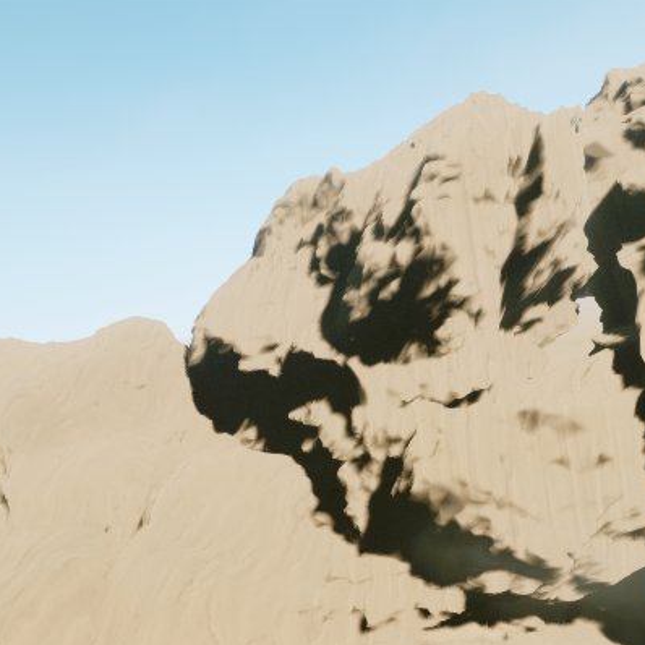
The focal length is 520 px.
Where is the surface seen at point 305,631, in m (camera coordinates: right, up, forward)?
(-1.32, -23.07, 37.35)

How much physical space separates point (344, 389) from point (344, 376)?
1.17 m

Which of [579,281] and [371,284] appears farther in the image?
[579,281]

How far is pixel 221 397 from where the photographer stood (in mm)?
57878

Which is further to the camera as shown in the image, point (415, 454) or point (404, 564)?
point (404, 564)

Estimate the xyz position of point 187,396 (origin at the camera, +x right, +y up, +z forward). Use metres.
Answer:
(-15.42, -8.46, 57.56)

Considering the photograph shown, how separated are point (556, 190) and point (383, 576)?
109 feet

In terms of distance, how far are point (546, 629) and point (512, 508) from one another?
10.9m

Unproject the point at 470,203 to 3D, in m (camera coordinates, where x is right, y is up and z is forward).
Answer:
(11.16, 8.93, 40.70)

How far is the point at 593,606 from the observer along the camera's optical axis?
4123cm

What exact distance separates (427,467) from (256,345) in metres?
23.1

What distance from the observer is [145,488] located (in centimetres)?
4722

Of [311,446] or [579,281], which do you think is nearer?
[311,446]

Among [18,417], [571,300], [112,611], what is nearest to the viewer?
[112,611]

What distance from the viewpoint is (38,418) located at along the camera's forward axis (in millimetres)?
48165

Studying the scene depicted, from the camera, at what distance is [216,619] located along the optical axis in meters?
34.2

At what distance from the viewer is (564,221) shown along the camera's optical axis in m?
42.4

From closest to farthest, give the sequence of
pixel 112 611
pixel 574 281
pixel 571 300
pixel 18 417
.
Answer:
pixel 112 611
pixel 18 417
pixel 574 281
pixel 571 300

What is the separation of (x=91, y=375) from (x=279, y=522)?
25.9 m

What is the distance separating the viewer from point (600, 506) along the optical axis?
38474 mm

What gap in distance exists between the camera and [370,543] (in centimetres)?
4127

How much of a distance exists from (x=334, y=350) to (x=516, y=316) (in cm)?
1844

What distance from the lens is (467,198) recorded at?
40742 mm
